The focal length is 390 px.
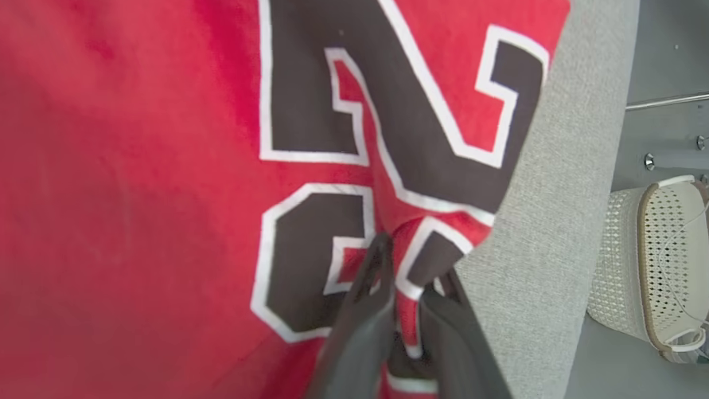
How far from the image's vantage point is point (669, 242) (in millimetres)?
817

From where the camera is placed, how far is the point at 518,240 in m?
0.20

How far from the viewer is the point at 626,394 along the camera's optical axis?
894 mm

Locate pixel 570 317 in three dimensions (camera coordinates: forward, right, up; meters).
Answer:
(0.219, 0.128, -0.070)

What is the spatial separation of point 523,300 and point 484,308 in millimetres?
29

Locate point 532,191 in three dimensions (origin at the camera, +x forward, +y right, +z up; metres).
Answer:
(0.202, 0.096, 0.004)

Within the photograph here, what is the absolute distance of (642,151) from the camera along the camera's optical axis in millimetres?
955

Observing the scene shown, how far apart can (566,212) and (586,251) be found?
3.3 centimetres

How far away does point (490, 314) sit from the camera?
0.19 metres

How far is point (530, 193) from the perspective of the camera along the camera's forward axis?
20.1 cm

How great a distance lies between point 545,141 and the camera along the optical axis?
20.6 cm

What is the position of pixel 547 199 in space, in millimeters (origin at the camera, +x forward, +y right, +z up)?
(208, 107, 0)

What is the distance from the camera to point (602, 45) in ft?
0.75

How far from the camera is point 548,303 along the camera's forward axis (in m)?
0.21
